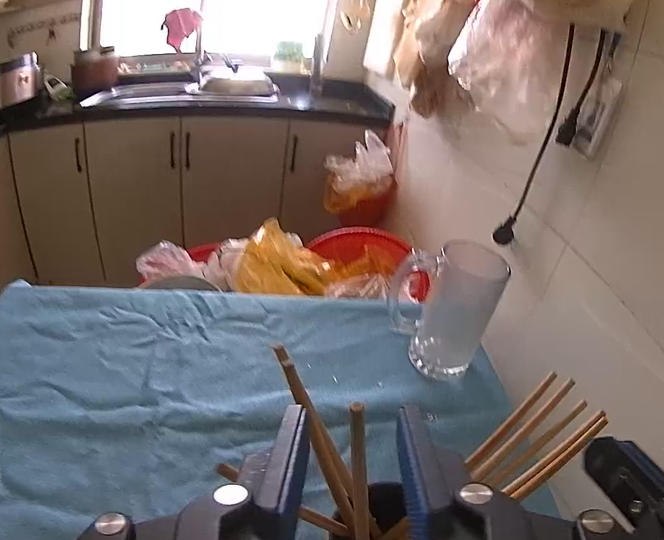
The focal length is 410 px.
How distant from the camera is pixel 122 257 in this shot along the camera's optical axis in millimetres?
1469

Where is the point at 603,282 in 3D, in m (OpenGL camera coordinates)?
(0.346, -0.008, -0.434)

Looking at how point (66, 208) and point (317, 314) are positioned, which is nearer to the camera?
point (317, 314)

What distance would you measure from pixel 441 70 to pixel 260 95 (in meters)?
0.772

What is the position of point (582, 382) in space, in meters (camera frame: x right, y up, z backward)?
(0.336, -0.145, -0.453)

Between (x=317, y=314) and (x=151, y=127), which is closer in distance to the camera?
(x=317, y=314)

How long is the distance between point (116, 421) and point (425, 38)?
871 mm

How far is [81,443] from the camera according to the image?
312mm

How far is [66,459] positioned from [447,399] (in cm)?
41.7

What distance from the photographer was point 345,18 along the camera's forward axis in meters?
1.482

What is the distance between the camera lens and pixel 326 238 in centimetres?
95.7

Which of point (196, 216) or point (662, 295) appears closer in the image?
point (662, 295)

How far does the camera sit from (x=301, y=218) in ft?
4.891

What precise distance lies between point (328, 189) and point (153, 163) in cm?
62.9

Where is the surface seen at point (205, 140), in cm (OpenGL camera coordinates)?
(-42.9, 44.4, -128.3)

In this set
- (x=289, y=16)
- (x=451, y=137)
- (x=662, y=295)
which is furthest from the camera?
(x=289, y=16)

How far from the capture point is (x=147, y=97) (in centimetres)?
128.5

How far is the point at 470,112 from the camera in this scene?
0.790 metres

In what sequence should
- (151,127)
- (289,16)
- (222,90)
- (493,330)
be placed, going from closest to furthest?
1. (493,330)
2. (151,127)
3. (222,90)
4. (289,16)

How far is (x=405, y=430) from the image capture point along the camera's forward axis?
10.6 cm

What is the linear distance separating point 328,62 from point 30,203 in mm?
1377

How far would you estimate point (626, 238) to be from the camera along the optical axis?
1.300 ft

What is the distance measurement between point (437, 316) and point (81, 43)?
1.976m
